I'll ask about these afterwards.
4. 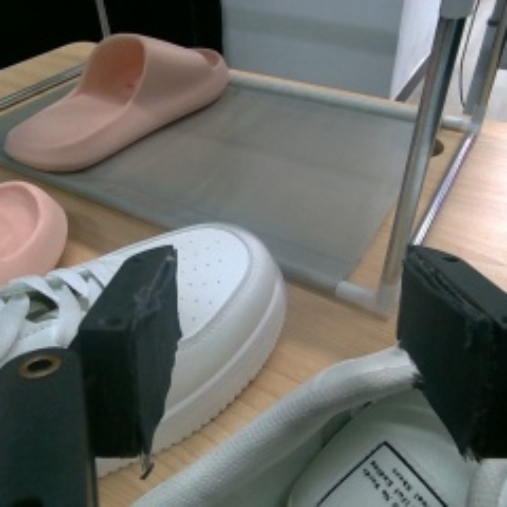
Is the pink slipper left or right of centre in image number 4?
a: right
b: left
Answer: b: left
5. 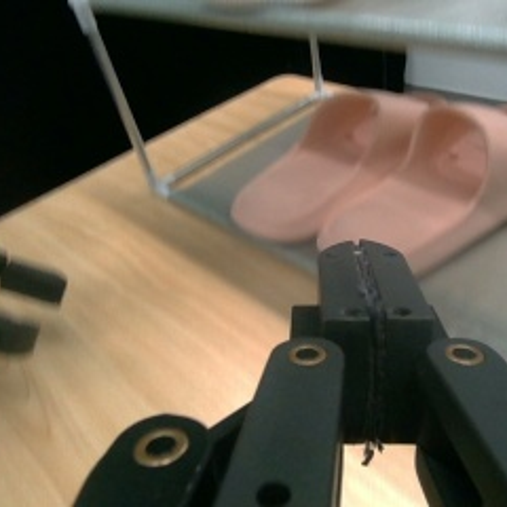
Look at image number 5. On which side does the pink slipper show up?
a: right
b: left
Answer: a: right
